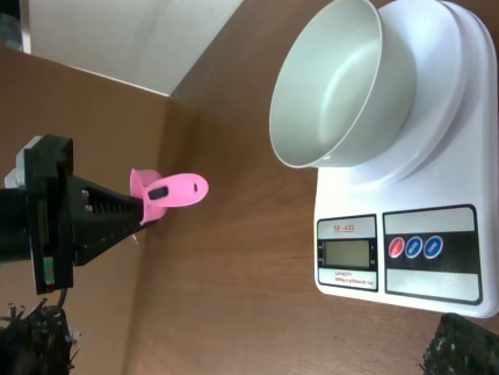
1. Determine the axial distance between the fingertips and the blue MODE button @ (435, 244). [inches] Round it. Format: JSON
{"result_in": 5}
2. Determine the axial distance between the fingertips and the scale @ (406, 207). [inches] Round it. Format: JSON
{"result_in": 6}
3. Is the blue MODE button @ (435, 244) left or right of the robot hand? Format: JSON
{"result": "right"}
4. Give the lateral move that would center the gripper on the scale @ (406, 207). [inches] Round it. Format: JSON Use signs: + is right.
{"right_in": 4}
